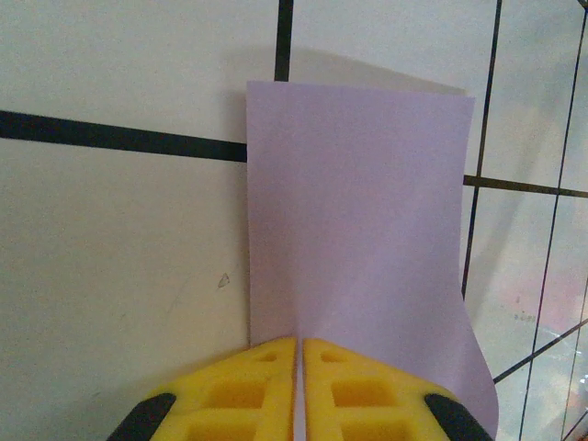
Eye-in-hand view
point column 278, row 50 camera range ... 8.1 centimeters
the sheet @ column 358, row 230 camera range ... 10.3 centimeters
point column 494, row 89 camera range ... 14.5 centimeters
